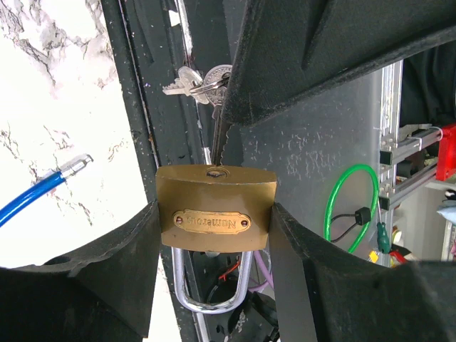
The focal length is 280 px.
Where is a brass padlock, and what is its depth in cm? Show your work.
Position in the image: (216, 210)
Endpoints: (212, 251), (217, 166)
Span in the image = sqrt((217 - 212)^2 + (251 - 166)^2) = 85 px
True span ≈ 4.4 cm
Distance = focal length * true span / span in the image = 280 * 4.4 / 85 = 14.5 cm
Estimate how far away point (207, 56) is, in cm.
34.8
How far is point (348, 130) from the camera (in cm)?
55.0
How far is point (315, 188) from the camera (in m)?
0.525
